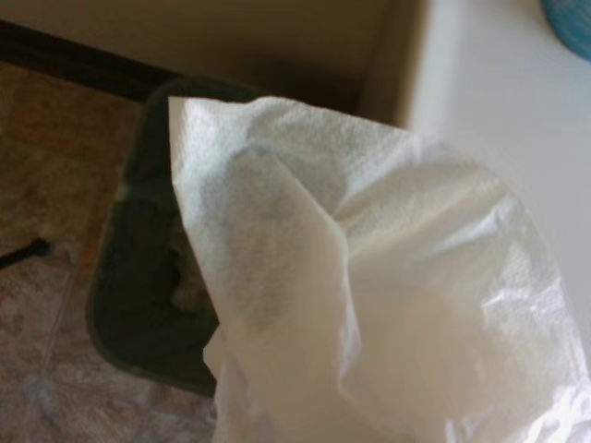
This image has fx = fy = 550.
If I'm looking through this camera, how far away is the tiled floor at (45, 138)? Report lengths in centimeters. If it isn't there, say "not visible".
95.2 cm

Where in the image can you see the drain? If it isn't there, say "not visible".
not visible

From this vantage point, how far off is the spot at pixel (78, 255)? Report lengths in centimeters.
94.0 cm

